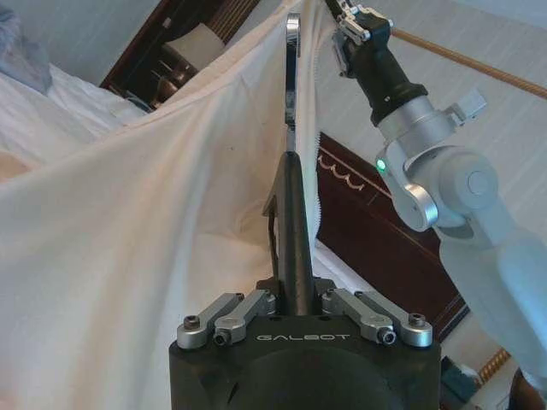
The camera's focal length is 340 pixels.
Input: Is the gap between the camera and the surface at (x=525, y=20) smaller than 0.8 m? True or false?
Output: False.
Input: Estimate the distance between the camera and the surface at (x=331, y=125).
Output: 2.1 m.
Input: the surface at (x=37, y=73) vs the surface at (x=446, y=86), which is further away
Output: The surface at (x=446, y=86).
Input: Tell me how far into the scene the surface at (x=502, y=126) sits, measured from the camera.
Output: 1.7 m.
Input: Say the depth of the surface at (x=72, y=59).
Output: 3.1 m.
Input: From where this photo was taken, how far away is the surface at (x=369, y=41)?
Output: 0.4 m.
Input: Measure the surface at (x=331, y=125) to the surface at (x=502, y=126), straight line.
Output: 0.9 m.
